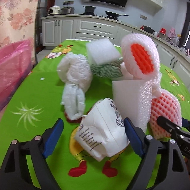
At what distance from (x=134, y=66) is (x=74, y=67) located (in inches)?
4.04

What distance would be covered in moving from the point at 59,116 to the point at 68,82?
64mm

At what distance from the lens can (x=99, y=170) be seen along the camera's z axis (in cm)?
9.8

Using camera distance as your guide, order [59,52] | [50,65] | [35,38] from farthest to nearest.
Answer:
1. [35,38]
2. [59,52]
3. [50,65]

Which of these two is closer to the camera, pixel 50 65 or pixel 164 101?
pixel 164 101

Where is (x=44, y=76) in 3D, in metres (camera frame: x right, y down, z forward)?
(-0.126, -0.046, 0.200)

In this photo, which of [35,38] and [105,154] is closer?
[105,154]

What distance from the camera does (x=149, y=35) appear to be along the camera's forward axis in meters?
1.171

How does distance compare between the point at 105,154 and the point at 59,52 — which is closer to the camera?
the point at 105,154

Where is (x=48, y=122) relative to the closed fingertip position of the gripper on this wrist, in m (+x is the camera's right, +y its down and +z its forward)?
(-0.076, 0.010, 0.004)

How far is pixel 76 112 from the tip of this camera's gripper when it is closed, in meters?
0.030

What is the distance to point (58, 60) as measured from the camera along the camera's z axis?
256mm

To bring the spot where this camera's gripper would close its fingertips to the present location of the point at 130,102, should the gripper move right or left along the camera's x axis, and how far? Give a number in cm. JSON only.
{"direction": "right", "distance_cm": 4.4}

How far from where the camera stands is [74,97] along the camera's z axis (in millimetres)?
140

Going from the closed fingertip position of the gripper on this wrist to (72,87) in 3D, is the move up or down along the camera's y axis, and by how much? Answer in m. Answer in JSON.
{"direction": "up", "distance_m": 0.050}

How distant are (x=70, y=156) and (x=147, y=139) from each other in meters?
0.106

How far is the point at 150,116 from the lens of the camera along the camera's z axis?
15.1 cm

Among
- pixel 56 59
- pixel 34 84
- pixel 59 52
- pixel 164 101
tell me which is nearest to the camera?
pixel 164 101

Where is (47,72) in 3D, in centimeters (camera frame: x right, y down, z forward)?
(-12.6, -6.0, 21.0)

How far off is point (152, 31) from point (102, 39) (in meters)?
1.912

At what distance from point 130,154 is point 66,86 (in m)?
0.163

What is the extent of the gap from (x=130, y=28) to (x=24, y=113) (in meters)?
1.776

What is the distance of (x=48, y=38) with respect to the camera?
1401 millimetres

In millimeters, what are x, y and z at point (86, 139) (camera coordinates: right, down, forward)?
(-9, 49, 92)

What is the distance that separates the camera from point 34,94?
16.3 centimetres

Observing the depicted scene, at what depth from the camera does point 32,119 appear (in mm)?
129

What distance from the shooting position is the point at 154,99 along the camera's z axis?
14.7cm
